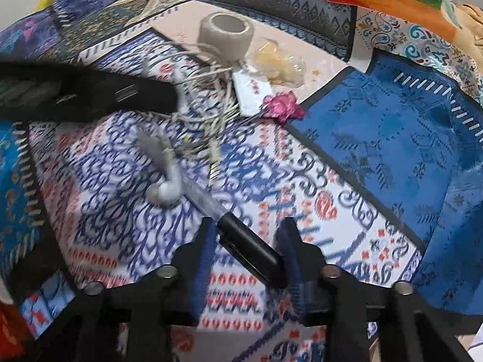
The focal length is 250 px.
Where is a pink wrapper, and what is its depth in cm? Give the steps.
Location: (284, 105)
Opposite edges: (280, 92), (286, 120)
Apparent size = √((286 - 280)² + (120 - 92)²) = 29 px
Actual size ≈ 2.0 cm
Distance = focal length · actual size / apparent size = 250 · 2.0 / 29 = 17.2 cm
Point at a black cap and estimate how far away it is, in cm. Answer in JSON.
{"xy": [244, 248], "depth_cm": 11.7}
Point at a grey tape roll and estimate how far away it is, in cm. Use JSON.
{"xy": [226, 35], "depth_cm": 14.8}
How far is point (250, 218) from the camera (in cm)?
13.2
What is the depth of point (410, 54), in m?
0.204
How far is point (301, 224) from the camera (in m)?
0.130
